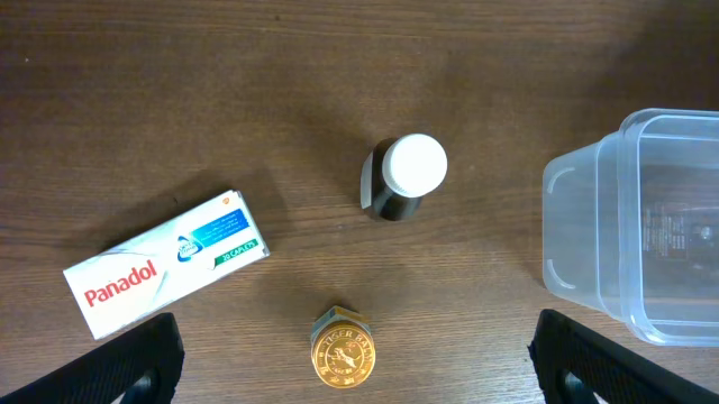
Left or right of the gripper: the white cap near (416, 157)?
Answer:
right
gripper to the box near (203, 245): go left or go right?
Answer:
left
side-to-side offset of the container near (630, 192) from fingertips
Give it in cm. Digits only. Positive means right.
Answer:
15.7
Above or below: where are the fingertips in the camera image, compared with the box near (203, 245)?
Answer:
below
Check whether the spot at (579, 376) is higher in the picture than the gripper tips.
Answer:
no
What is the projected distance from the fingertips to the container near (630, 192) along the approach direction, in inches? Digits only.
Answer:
4.8
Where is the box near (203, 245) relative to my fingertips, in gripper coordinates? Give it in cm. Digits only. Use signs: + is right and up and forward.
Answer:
(-10.4, -6.0, 13.4)
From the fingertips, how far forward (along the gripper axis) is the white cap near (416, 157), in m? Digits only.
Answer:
0.100
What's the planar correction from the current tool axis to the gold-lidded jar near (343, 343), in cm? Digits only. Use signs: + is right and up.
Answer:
(-1.0, -10.5)
